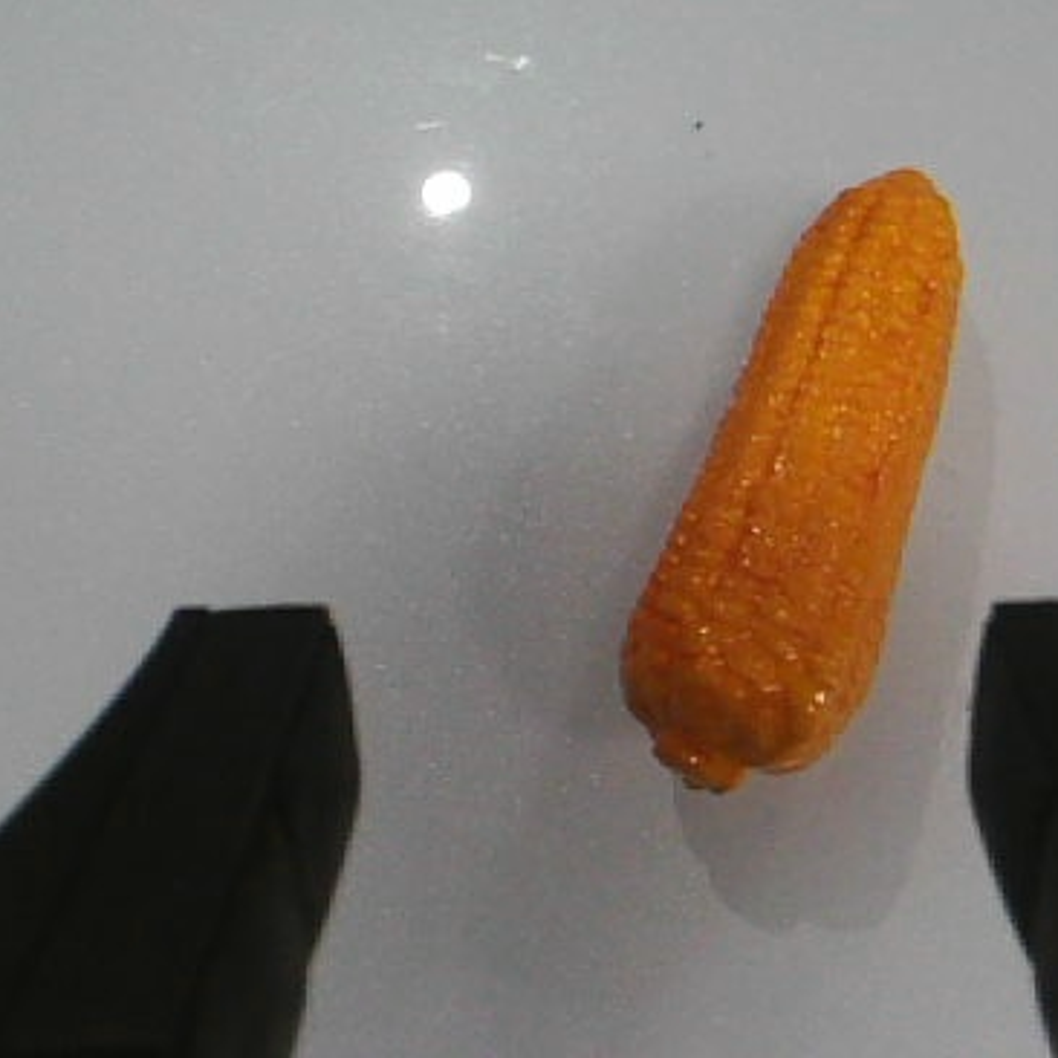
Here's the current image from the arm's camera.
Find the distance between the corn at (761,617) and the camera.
roughly 25.8 centimetres
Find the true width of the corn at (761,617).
roughly 4.1 centimetres
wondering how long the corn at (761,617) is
roughly 13.2 centimetres
